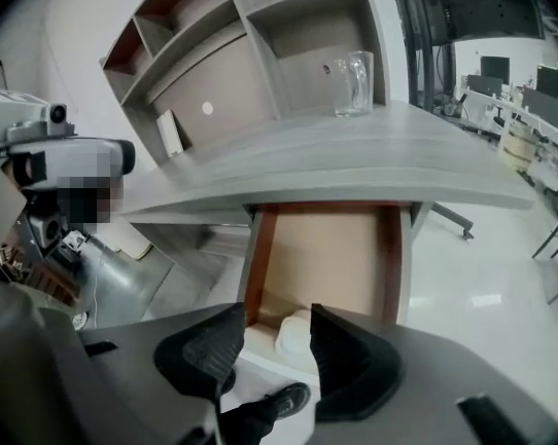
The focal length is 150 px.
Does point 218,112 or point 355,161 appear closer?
point 355,161

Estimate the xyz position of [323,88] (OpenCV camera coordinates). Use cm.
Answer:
(12.5, -38.9, 36.3)

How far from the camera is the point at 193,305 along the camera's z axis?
0.855 m

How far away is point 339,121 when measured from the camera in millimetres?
212

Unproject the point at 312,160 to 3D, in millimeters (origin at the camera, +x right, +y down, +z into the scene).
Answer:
(30, -56, 133)

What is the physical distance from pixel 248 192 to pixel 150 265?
1144 millimetres

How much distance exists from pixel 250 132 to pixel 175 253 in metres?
0.686

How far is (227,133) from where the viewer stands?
535 millimetres

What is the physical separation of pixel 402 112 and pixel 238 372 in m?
1.037

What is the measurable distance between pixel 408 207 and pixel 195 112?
75.3cm

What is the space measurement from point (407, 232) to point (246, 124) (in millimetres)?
591

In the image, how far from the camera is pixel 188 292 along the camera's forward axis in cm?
85.5

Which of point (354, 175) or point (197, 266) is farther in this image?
point (197, 266)

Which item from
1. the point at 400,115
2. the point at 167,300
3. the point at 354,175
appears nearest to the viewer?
the point at 354,175

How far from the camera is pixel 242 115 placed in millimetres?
500

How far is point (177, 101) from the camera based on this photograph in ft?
1.611

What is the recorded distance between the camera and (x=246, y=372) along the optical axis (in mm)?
532

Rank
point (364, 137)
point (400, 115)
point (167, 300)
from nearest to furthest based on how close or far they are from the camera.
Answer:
point (364, 137) → point (400, 115) → point (167, 300)

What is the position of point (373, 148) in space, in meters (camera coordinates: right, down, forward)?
(0.085, -0.068, 0.121)

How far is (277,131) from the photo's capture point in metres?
0.268

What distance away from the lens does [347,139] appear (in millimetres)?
150

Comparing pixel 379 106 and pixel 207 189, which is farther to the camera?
pixel 379 106

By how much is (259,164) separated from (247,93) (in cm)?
46.7
